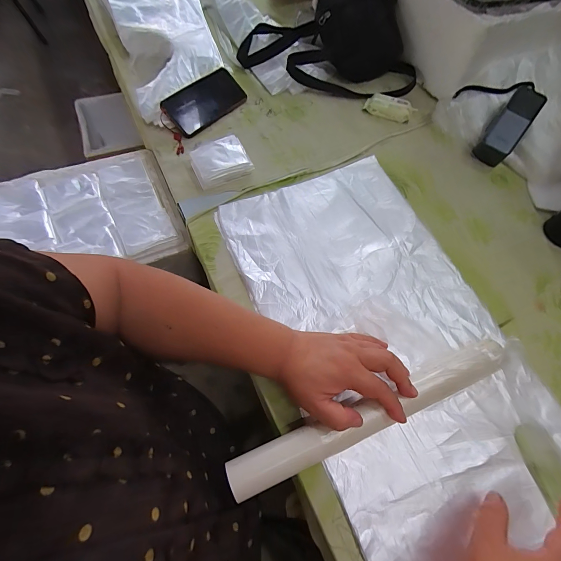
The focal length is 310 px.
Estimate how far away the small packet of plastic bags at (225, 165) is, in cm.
53.7
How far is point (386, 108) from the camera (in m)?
0.620
